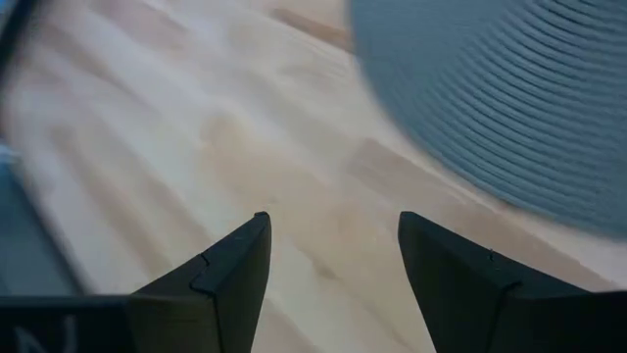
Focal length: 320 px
Prompt: I wonder if the surface at (519,250) is further away from the camera than the surface at (189,93).
A. Yes
B. No
Response: B. No

Prompt: Depth check: which is nearer the camera, the surface at (182,174) or the surface at (378,111)?
A. the surface at (182,174)
B. the surface at (378,111)
Response: B. the surface at (378,111)

Prompt: What depth does the camera see the surface at (127,160) at?
A. 62.1 cm
B. 118.8 cm
C. 16.9 cm
D. 32.4 cm
Response: D. 32.4 cm

Prompt: Please report the distance between the lens and the surface at (26,255).
A. 70.3 cm
B. 38.1 cm
Response: B. 38.1 cm

Prompt: depth from camera for the surface at (204,41)
A. 29.9 cm
B. 50.0 cm
Response: A. 29.9 cm

